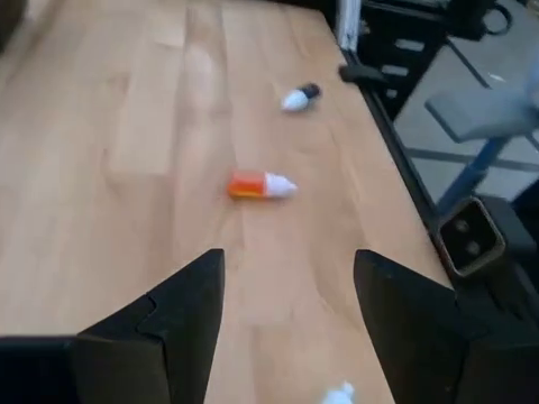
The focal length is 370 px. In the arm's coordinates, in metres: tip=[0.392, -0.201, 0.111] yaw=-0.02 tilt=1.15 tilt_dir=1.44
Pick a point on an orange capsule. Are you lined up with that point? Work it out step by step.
Orange capsule: pixel (259, 187)
Going straight down, the gripper lands at: (227, 391)
Gap right in the picture ≈ 0.011 m
Gap up in the picture ≈ 0.132 m
Picture right, in the arm's axes = (cos(yaw), sin(yaw)) = (cos(-0.02), sin(-0.02)) = (1.000, -0.020)
Picture up, in the arm's axes = (-sin(yaw), cos(yaw)) = (0.020, 1.000)
Move = gap right × picture right + gap up × picture up = 0.011 × (1.000, -0.020) + 0.132 × (0.020, 1.000) = (0.014, 0.132) m
Goal = tip + move = (0.392, -0.201) + (0.014, 0.132) = (0.406, -0.069) m
Distance to move = √(0.014² + 0.132²) = 0.133 m
Lined up (within 0.02 m)? 0.133 ≥ 0.02, so no
